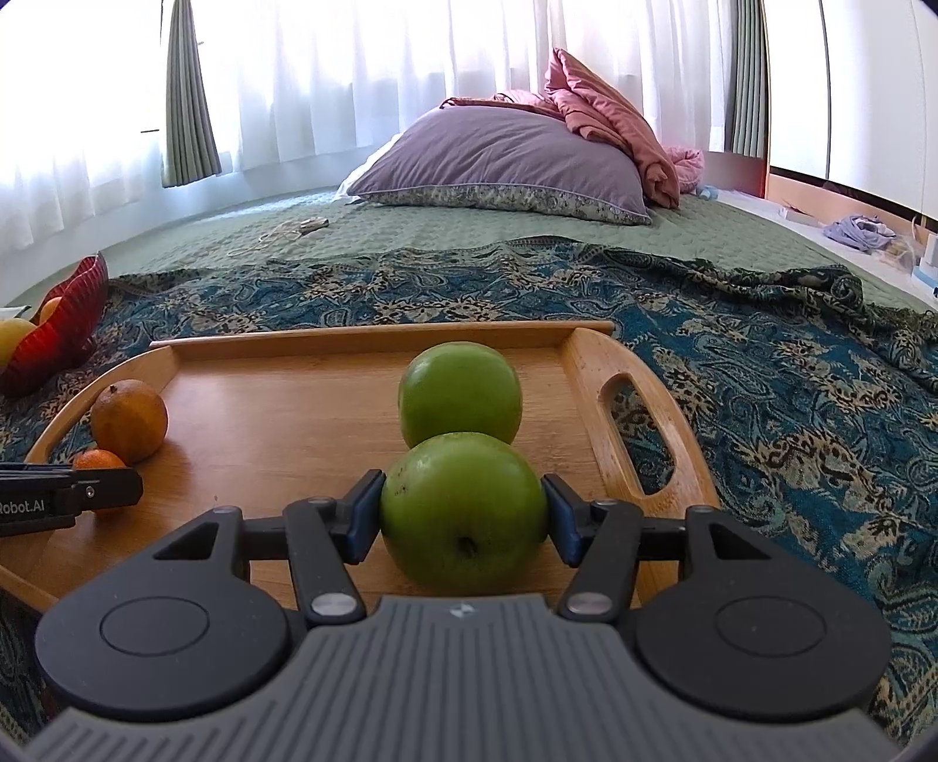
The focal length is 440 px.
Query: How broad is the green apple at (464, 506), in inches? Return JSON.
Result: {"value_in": 1.7}
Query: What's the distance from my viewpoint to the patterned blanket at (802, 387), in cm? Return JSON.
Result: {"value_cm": 25.1}
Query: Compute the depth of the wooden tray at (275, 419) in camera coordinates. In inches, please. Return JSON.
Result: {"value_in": 9.5}
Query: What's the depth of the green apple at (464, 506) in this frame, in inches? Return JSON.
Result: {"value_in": 4.1}
